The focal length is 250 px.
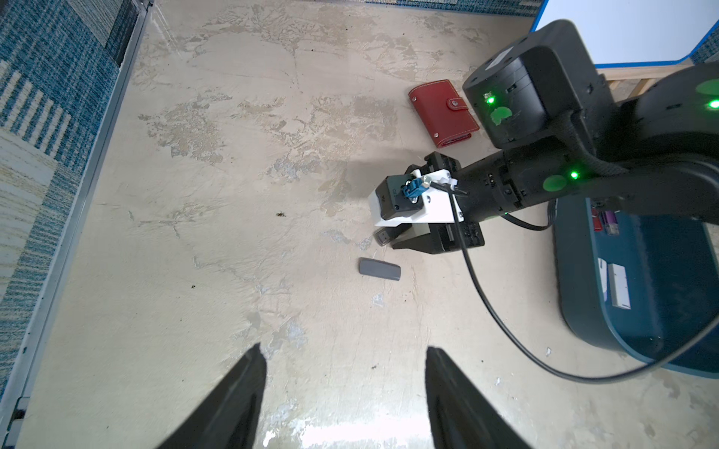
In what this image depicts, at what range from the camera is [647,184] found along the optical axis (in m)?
0.144

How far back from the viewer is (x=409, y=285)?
1.082 ft

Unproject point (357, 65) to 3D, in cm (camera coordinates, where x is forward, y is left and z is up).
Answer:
(44.7, -1.2, 25.6)

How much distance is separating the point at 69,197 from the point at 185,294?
216 millimetres

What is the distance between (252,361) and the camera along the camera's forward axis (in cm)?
8.4

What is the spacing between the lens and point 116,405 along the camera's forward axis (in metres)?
0.260

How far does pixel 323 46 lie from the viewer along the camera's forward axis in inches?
17.87

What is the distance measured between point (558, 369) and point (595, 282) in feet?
0.370

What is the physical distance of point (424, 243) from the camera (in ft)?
0.904

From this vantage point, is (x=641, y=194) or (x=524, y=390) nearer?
(x=641, y=194)

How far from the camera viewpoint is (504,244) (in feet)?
1.187

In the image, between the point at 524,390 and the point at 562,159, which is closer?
the point at 562,159

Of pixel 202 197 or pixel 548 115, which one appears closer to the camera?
pixel 548 115

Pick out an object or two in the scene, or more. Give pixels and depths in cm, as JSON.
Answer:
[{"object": "worktop", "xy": [233, 194], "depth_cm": 34.7}]

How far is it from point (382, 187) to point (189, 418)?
0.187 meters

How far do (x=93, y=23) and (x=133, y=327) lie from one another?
1.481 ft

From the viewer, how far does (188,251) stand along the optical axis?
1.038 feet

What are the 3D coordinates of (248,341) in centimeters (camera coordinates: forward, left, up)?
(29.1, 11.8, -13.2)
